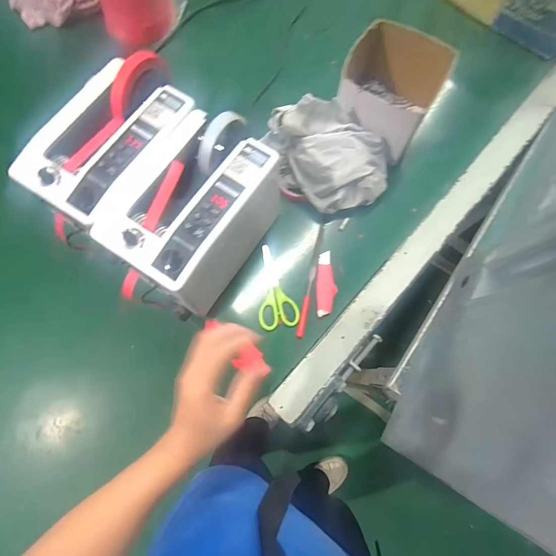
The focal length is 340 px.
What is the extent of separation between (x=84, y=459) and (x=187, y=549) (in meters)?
1.005

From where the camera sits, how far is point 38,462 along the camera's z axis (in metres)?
1.134

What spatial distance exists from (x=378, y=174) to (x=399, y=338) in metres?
0.300

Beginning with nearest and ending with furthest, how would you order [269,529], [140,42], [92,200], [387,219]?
[269,529] → [92,200] → [387,219] → [140,42]

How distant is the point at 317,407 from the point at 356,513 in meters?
0.484

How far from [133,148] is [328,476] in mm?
1063

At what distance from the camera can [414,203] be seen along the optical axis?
56.2 cm

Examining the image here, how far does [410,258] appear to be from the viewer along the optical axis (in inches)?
20.73

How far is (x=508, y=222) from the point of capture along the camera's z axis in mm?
525

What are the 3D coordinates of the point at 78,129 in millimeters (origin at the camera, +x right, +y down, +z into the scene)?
(-251, -186, 429)

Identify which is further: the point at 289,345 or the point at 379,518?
the point at 379,518

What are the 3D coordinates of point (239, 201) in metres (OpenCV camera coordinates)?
(-0.045, -0.089, 0.400)

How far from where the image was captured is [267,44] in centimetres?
63.1

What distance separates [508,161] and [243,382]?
0.566 meters

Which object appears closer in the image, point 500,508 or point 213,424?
point 500,508

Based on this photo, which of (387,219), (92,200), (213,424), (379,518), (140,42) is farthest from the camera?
(379,518)

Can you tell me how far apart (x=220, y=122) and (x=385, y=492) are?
83.1 cm

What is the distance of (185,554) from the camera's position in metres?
0.339

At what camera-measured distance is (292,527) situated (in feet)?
1.261

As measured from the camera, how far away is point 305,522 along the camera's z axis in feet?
1.372

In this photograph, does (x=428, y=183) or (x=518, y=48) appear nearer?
(x=428, y=183)

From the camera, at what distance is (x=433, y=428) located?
14.10 inches

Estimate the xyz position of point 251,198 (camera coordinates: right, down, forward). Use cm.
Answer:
(-3.2, -9.5, 40.7)
